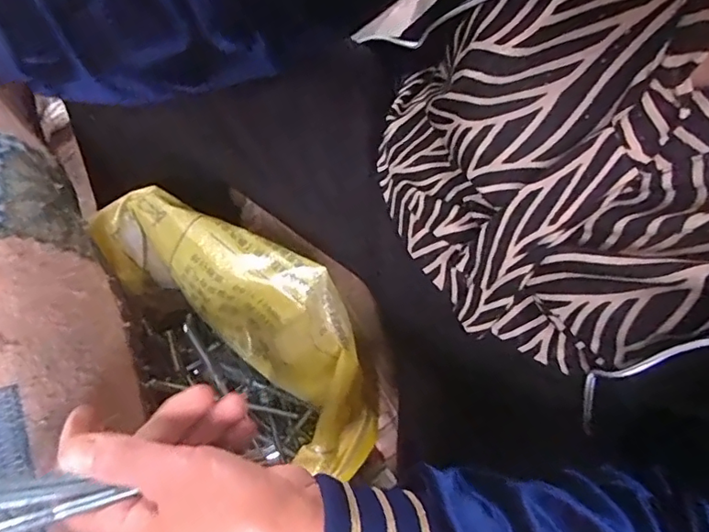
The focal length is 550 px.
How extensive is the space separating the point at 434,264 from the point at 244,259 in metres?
0.166

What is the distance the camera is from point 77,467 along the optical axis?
9.61 inches

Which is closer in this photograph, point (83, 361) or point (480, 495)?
point (480, 495)

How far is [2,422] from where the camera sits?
0.280 meters

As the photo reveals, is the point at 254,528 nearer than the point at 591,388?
Yes

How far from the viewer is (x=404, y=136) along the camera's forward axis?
383 mm

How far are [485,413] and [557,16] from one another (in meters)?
0.271

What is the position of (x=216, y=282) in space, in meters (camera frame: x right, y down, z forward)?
(-0.115, 0.014, 0.452)

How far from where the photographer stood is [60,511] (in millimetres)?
233

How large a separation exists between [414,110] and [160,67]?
0.171 meters

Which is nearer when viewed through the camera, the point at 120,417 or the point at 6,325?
the point at 6,325

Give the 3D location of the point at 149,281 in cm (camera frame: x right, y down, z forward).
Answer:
(-20.3, 1.5, 53.5)

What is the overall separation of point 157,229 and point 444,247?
24.7cm

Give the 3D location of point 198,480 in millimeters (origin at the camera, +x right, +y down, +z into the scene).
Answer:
(-67, 91, 232)

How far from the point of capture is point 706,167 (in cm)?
20.6

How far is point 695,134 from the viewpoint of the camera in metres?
0.203

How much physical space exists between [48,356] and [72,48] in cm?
17.6

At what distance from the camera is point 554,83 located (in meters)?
0.239

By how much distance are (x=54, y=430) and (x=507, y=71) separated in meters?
0.290

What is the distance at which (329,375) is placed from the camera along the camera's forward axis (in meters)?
0.409

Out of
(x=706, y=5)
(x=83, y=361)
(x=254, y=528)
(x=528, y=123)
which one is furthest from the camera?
(x=83, y=361)

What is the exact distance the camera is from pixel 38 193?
0.370 metres

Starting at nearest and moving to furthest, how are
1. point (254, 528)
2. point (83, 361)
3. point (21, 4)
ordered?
point (254, 528)
point (21, 4)
point (83, 361)
